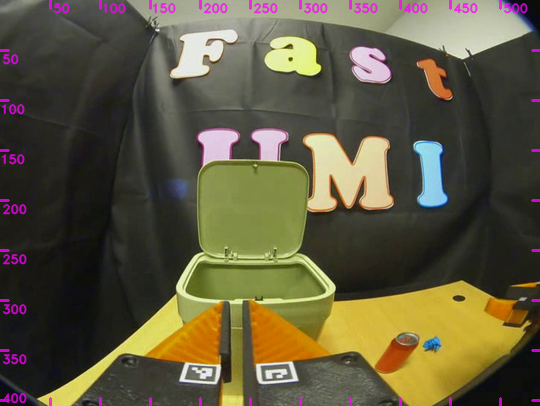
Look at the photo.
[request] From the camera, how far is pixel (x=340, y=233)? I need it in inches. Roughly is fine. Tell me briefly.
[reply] Around 31 inches.
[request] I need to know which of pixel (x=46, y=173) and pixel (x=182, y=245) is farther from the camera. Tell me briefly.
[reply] I'd go with pixel (x=182, y=245).
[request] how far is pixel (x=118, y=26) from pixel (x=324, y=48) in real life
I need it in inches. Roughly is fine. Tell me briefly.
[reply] It comes to 32 inches.
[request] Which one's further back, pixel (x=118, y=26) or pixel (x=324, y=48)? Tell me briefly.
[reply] I think pixel (x=324, y=48).
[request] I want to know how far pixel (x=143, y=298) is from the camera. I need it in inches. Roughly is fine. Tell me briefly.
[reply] Looks like 31 inches.
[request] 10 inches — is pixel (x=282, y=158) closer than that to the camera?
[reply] no
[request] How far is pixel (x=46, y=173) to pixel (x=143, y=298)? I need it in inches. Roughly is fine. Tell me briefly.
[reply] My estimate is 26 inches.
